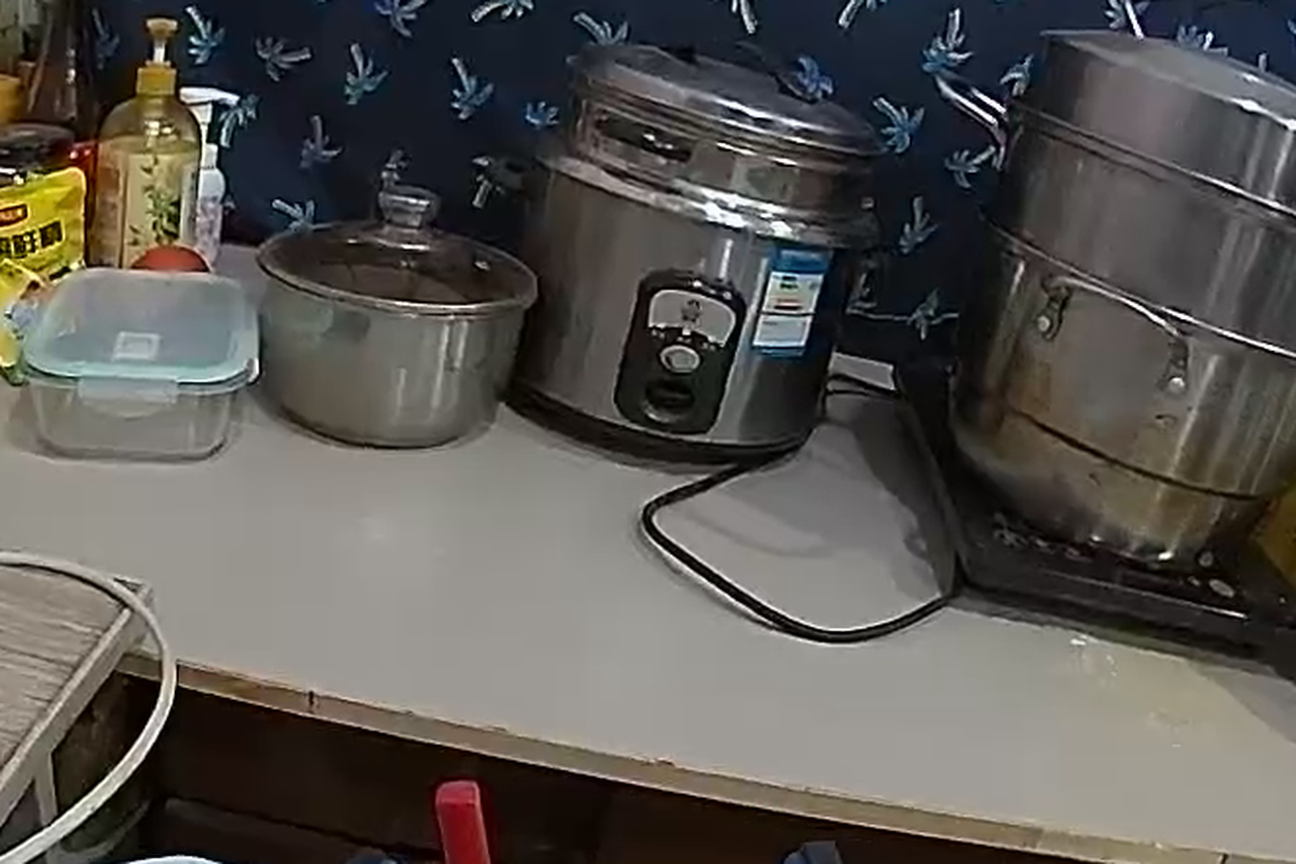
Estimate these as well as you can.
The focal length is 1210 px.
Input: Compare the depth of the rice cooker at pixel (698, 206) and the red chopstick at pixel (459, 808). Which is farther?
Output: The rice cooker, it's more distant.
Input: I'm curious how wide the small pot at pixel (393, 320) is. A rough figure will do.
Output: Close to 17 centimetres.
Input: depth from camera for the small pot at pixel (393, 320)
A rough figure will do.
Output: Around 73 centimetres.
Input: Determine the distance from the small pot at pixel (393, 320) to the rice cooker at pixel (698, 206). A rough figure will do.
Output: I'd say 21 centimetres.
